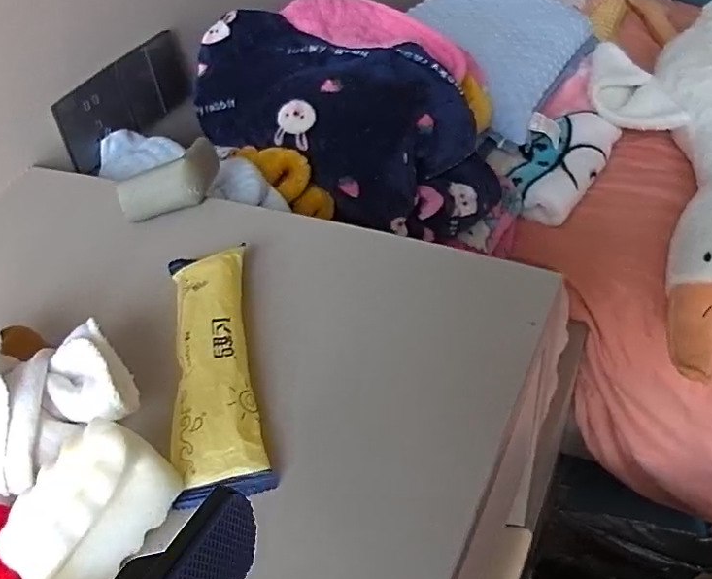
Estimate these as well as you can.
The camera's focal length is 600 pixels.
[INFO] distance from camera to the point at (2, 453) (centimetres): 22.7
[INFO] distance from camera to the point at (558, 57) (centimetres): 83.4
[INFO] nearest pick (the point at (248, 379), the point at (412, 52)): point at (248, 379)
